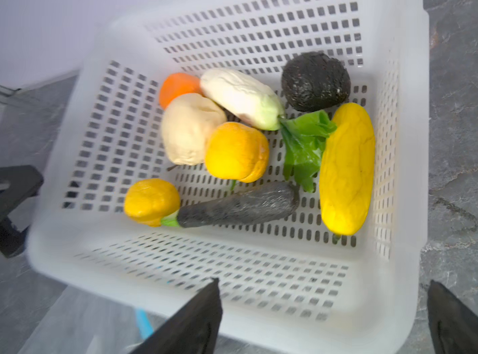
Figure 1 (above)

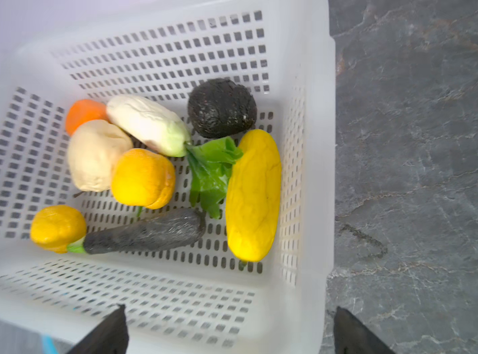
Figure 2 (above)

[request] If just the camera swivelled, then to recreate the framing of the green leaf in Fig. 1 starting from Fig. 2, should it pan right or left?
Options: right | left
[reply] left
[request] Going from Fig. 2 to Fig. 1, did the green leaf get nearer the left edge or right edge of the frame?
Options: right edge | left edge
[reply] right edge
